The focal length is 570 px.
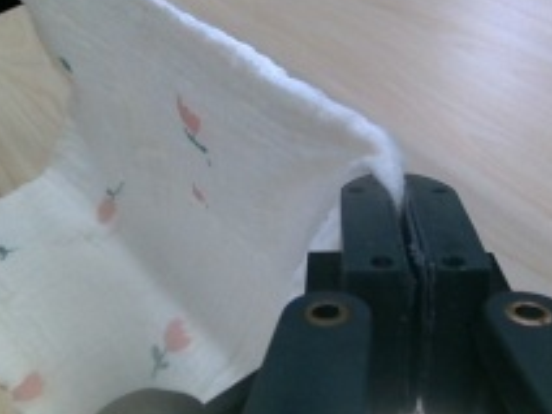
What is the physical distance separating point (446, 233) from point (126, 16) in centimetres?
16.1

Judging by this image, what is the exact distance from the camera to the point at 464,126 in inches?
13.26

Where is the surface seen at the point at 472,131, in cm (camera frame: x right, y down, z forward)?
(12.0, -4.6, 33.3)

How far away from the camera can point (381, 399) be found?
0.08 meters

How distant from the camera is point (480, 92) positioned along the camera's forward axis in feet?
1.16

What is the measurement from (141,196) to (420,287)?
0.23 metres

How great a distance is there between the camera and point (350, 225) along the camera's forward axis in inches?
3.61

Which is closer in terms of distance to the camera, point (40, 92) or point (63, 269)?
point (63, 269)

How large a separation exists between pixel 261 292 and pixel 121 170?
110 mm

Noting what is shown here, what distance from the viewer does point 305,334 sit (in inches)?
2.62

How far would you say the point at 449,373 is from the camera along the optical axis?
78 millimetres

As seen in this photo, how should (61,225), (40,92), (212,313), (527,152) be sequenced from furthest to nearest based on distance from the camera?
(40,92)
(61,225)
(527,152)
(212,313)

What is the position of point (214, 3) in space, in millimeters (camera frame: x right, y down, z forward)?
(-51, -174, 487)

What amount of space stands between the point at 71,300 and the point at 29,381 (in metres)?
0.04

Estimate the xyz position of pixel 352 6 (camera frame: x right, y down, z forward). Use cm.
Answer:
(6.2, -16.1, 44.5)

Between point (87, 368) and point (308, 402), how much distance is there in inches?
9.85

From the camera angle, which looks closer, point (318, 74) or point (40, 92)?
point (318, 74)

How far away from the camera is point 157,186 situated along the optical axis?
0.27m

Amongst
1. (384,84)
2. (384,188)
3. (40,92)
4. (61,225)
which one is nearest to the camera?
(384,188)

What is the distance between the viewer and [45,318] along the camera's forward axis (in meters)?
0.31

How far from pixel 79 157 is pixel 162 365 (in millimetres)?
144

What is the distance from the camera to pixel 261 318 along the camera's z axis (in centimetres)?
24.4

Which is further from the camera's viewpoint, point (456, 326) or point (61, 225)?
point (61, 225)
